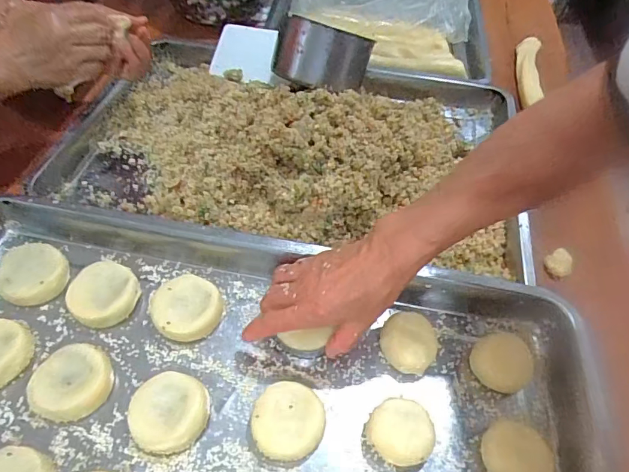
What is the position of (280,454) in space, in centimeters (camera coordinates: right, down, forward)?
(-2.7, 17.0, 34.2)

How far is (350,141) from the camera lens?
527 millimetres

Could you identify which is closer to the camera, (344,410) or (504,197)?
(504,197)

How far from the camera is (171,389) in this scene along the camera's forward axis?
36.1 cm

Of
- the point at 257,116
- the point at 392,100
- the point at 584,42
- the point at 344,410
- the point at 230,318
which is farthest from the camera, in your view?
the point at 584,42

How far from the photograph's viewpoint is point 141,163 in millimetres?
610

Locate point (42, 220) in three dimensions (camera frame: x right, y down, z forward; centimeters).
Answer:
(-27.1, -1.6, 43.7)

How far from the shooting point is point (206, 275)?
0.44 metres

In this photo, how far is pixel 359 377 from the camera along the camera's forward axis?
39.5 cm

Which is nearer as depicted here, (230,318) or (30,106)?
(230,318)

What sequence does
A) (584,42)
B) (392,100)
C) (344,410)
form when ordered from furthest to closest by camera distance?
(584,42)
(392,100)
(344,410)

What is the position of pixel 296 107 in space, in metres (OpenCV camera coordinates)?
(-0.022, -0.155, 0.532)

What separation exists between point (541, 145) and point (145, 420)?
0.35 m

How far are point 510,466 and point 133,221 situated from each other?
394 mm

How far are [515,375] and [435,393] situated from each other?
7.8 cm

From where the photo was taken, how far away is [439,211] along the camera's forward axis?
0.32 meters

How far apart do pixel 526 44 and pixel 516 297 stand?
648 mm

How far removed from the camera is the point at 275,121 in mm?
525

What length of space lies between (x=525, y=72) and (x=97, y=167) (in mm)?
750

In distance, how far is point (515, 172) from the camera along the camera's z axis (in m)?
0.30

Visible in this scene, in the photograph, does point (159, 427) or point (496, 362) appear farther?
point (496, 362)

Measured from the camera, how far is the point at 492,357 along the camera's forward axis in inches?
16.27

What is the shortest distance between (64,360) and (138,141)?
0.36 m
